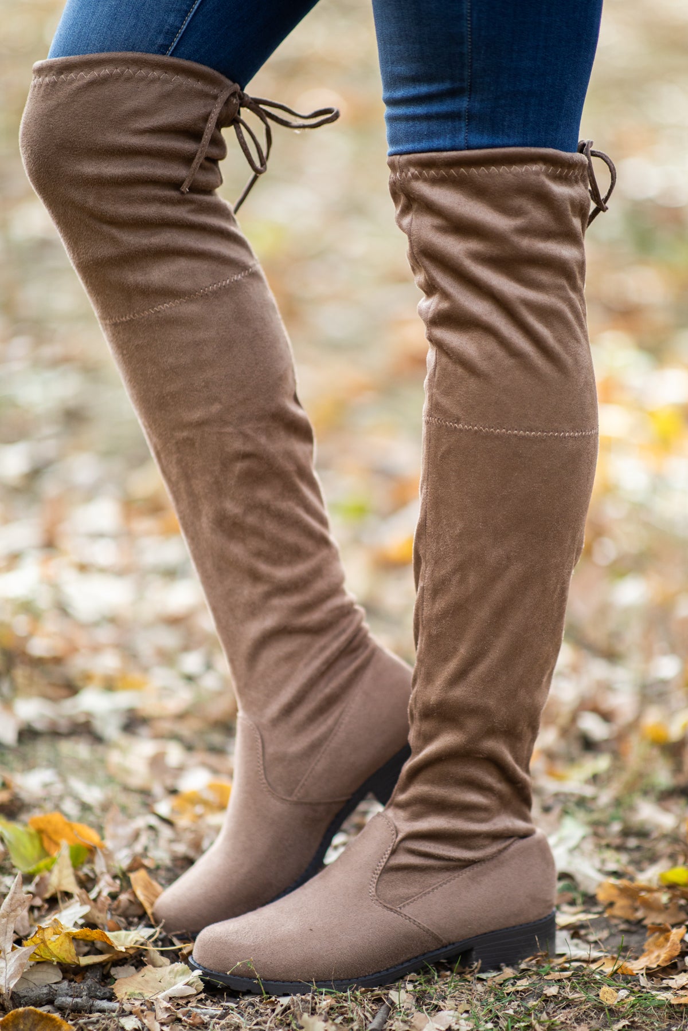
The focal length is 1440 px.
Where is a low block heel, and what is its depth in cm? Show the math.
Position in the image: (513, 943)
Edges: (464, 959), (555, 931)
Apparent size = √((555 − 464)² + (959 − 931)²) = 95 px
True size ≈ 6.6 cm
Distance from the camera = focal length × true size / apparent size = 1440 × 6.6 / 95 = 100.0 cm
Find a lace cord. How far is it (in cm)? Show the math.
Position in the image: (247, 132)
Edges: (179, 188), (334, 107)
Apparent size = √((334 − 179)² + (188 − 107)²) = 175 px
True size ≈ 12.5 cm
Distance from the camera = focal length × true size / apparent size = 1440 × 12.5 / 175 = 102.9 cm
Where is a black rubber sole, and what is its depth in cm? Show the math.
Position in the image: (465, 949)
Edges: (205, 984), (552, 940)
Apparent size = √((552 − 205)² + (984 − 940)²) = 350 px
True size ≈ 24.2 cm
Distance from the camera = focal length × true size / apparent size = 1440 × 24.2 / 350 = 99.6 cm
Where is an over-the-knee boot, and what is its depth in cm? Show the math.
Position in the image: (220, 456)
Edges: (114, 54), (319, 864)
Apparent size = √((319 − 114)² + (864 − 54)²) = 836 px
True size ≈ 59.7 cm
Distance from the camera = focal length × true size / apparent size = 1440 × 59.7 / 836 = 102.8 cm
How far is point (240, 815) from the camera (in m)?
1.055
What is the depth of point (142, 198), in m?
0.965
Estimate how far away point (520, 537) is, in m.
0.942
